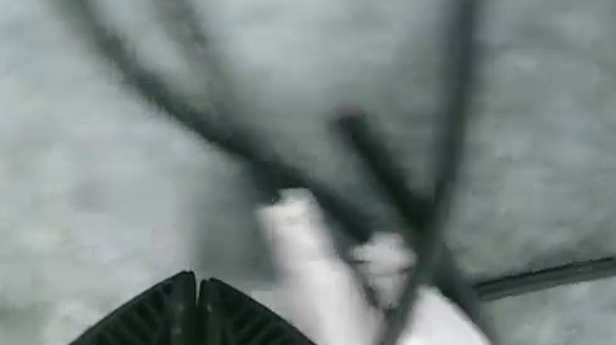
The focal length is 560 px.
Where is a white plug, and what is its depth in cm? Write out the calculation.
Pixel: (329, 310)
Edge pixels: (291, 303), (350, 268)
Size in the image = √((350 − 291)² + (303 − 268)²) = 69 px
Real size ≈ 1.6 cm
Distance = focal length × real size ÷ size in the image = 560 × 1.6 ÷ 69 = 13.0 cm
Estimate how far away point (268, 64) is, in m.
0.10
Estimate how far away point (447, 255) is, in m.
0.12
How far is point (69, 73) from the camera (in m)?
0.10
